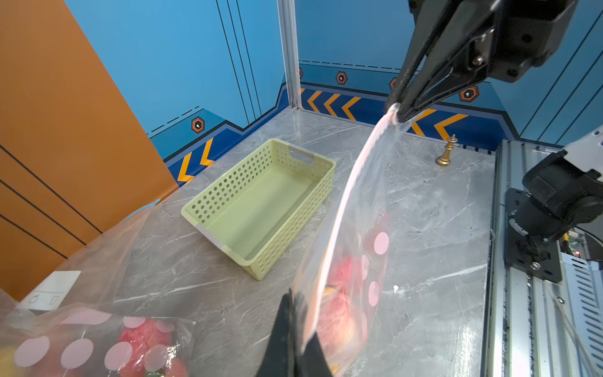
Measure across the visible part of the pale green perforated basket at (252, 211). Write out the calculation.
True size ≈ 21.8 cm
Edges: (232, 167), (303, 226)
Size in pixels = √((303 − 232)² + (226 − 167)²) = 92 px
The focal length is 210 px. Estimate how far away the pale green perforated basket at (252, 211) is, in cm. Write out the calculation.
Depth = focal length × true size / size in pixels = 210 × 21.8 / 92 = 49.8 cm
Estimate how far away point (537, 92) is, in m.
0.53
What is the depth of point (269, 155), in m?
0.60
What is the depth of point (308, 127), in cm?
77.1
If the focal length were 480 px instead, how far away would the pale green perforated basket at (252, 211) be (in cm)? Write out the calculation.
Depth = focal length × true size / size in pixels = 480 × 21.8 / 92 = 113.7 cm
